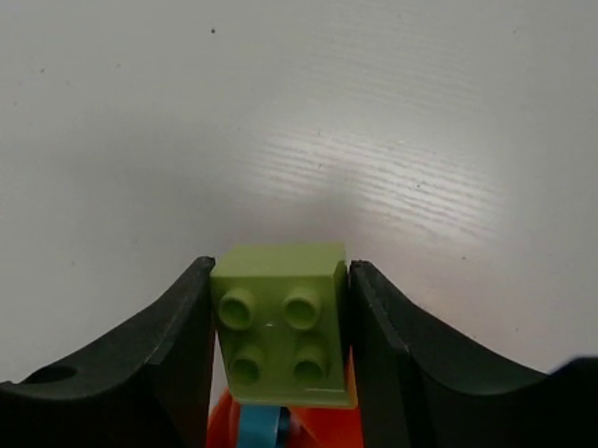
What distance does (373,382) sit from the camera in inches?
3.94

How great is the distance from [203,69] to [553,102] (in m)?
0.20

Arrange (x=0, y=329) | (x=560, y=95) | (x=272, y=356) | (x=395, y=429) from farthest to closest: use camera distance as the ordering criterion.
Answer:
(x=0, y=329), (x=560, y=95), (x=272, y=356), (x=395, y=429)

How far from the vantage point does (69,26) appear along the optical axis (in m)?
0.31

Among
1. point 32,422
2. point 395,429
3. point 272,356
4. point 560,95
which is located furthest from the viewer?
point 560,95

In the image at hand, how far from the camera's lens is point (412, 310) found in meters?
0.10

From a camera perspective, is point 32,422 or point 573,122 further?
point 573,122

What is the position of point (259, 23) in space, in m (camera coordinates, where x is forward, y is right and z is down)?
(0.306, -0.023, -0.116)

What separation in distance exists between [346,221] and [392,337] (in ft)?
0.73

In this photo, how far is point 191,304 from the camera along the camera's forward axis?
10.8cm

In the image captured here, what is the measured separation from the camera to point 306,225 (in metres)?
0.31

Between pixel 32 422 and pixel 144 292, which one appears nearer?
pixel 32 422

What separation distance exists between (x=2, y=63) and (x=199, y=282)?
27.4 cm

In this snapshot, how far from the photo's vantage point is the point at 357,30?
303 mm

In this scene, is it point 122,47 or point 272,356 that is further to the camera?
point 122,47

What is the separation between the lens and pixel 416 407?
69 mm

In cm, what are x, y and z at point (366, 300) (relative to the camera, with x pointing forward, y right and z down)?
(11.1, 1.4, 1.5)

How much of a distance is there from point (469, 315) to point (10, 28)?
32.0 centimetres

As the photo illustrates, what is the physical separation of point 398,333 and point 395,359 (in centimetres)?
1.2

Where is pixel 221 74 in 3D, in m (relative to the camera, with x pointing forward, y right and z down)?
(0.310, -0.045, -0.087)

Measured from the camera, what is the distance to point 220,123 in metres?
0.31

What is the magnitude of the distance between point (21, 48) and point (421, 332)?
1.041 feet

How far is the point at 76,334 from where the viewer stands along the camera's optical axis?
1.064 feet
